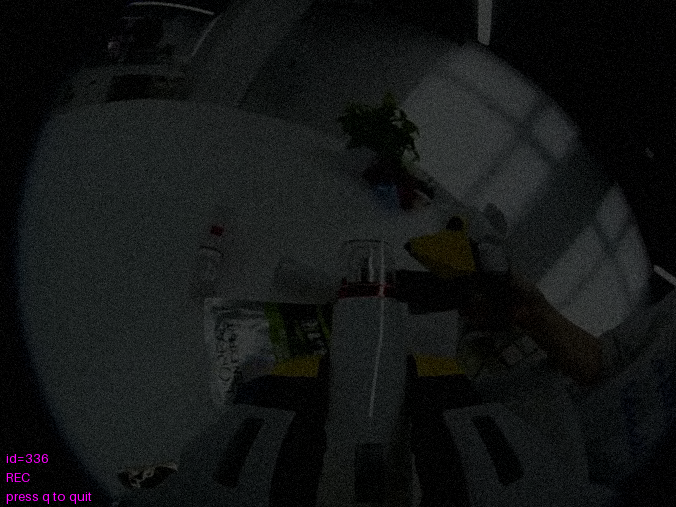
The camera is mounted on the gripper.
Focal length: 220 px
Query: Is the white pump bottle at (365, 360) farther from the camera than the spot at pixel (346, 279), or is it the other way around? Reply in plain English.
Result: It would be the spot at pixel (346, 279).
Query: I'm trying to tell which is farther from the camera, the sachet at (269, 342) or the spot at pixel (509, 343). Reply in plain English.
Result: It's the spot at pixel (509, 343).
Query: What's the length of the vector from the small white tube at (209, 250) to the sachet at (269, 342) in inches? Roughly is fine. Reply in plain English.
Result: I get 4 in.
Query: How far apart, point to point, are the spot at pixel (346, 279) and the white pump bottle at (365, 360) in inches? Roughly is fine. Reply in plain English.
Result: Around 2 in.
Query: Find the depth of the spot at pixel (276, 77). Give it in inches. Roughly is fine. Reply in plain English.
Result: Roughly 80 in.
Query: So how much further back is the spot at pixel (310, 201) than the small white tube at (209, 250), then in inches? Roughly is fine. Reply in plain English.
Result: Roughly 11 in.
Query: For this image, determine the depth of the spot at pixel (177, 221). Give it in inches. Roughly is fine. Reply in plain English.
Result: About 8 in from the camera.
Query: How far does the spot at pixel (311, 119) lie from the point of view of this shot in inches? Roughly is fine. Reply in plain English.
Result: Somewhere near 84 in.
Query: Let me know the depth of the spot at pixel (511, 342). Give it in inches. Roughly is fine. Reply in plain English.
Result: Close to 81 in.
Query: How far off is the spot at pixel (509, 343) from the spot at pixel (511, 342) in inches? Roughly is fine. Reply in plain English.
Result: Just about 1 in.
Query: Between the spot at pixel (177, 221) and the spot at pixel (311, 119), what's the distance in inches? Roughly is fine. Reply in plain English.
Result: That's roughly 99 in.
